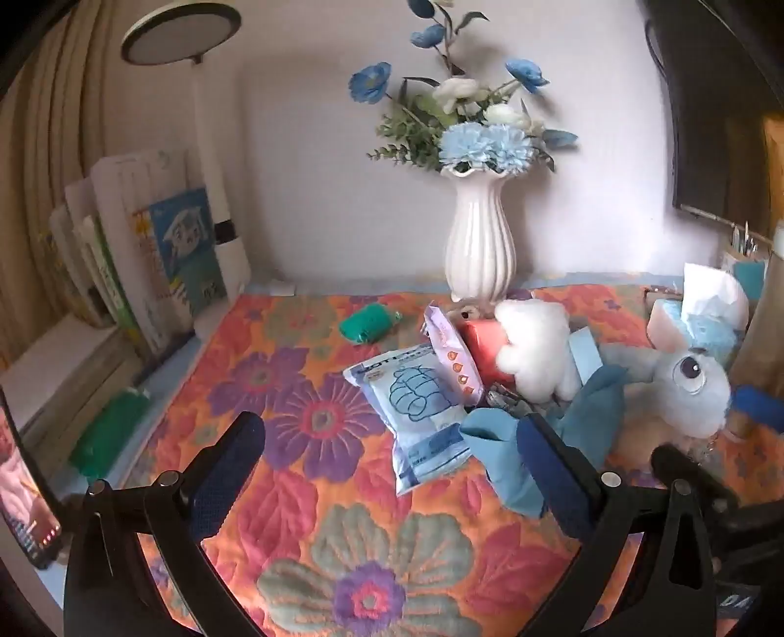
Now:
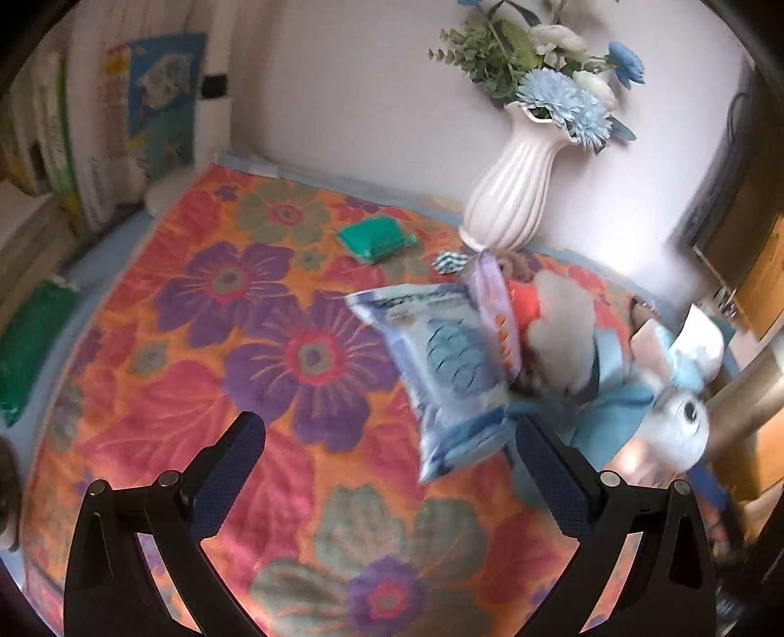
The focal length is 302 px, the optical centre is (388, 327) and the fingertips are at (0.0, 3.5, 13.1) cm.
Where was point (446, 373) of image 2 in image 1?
[403, 406]
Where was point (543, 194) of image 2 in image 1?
[502, 235]
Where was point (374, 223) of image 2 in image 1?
[365, 311]
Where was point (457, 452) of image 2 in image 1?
[424, 468]
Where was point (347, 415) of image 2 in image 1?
[345, 456]
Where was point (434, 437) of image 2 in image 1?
[399, 458]
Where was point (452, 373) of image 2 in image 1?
[407, 405]
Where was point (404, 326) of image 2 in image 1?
[374, 380]
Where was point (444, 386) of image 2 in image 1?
[400, 416]
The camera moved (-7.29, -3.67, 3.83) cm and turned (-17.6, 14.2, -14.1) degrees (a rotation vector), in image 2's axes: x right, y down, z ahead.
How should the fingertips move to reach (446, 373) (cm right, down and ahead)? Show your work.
Match in image 1: (403, 406)
Lens distortion: small
Corrected for the turn = (403, 406) rotated by (17.6, -14.2, 14.1) degrees = (320, 305)
Shift in x = 320 − 446 = -126 px
Pixels from centre = 320 − 388 = -68 px
Depth = (focal length × move right − pixels from centre × move ahead) ÷ shift = (302 × (-7.29) − (-68) × 3.83) ÷ (-126) = (-2201.58 − (-260.44)) ÷ (-126) = -1941.14 ÷ (-126) = 15.4 cm
Right of the camera = (x − centre x) × depth ÷ focal length = (446 − 388) × 15.4 ÷ 302 = 3.0 cm
Down from the camera = (y − centre y) × depth ÷ focal length = (373 − 327) × 15.4 ÷ 302 = 2.3 cm
Offset = (right, down, depth) − fingertips = (3.0, 2.3, 15.4) − (0.0, 3.5, 13.1) = (3.0, -1.2, 2.3) cm
Between the fingers? no
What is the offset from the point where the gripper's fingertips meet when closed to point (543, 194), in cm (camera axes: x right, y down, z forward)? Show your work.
Match in image 1: (502, 235)
Lens distortion: too large to triangulate
Estimated depth ≈ 26.0 cm
Right of the camera ≈ 16.0 cm
Down from the camera ≈ -13.8 cm
Offset = (right, down, depth) − fingertips = (16.0, -13.8, 26.0) − (0.0, 3.5, 13.1) = (16.0, -17.3, 12.9) cm
Between the fingers? no
